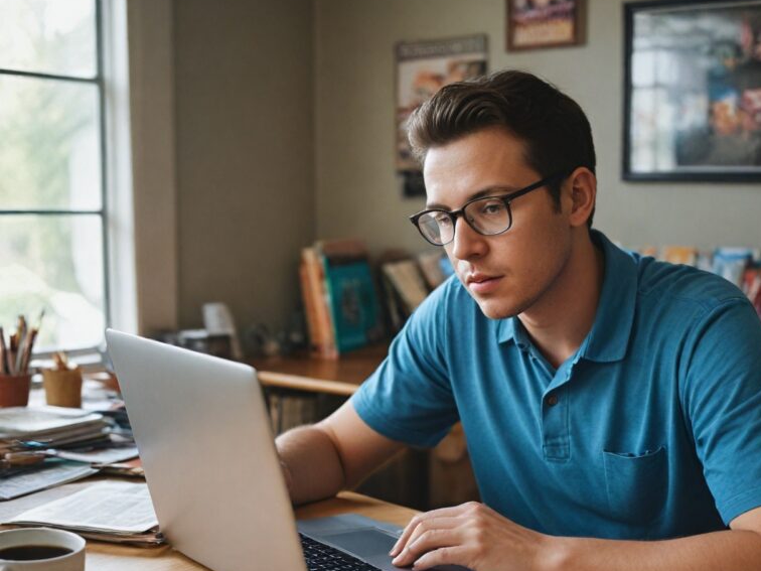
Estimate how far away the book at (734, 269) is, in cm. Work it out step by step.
Edge pixels: (748, 248), (733, 284)
True size across the view ≈ 11.0 cm
Apparent size = √((748 - 733)² + (284 - 248)²) = 39 px
Focal length ≈ 1050 px
Depth = focal length · true size / apparent size = 1050 · 11.0 / 39 = 296.2 cm
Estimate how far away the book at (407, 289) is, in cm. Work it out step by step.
Edge pixels: (384, 263), (413, 311)
True size across the view ≈ 18.8 cm
Apparent size = √((413 - 384)² + (311 - 263)²) = 56 px
Depth = focal length · true size / apparent size = 1050 · 18.8 / 56 = 352.5 cm
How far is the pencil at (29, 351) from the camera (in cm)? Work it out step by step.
Edge pixels: (33, 327), (21, 373)
True size across the view ≈ 10.3 cm
Apparent size = √((33 - 21)² + (373 - 327)²) = 48 px
Depth = focal length · true size / apparent size = 1050 · 10.3 / 48 = 225.3 cm
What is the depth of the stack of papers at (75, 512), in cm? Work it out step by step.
Edge pixels: (6, 521), (162, 537)
True size across the view ≈ 23.1 cm
Apparent size = √((162 - 6)² + (537 - 521)²) = 157 px
Depth = focal length · true size / apparent size = 1050 · 23.1 / 157 = 154.5 cm
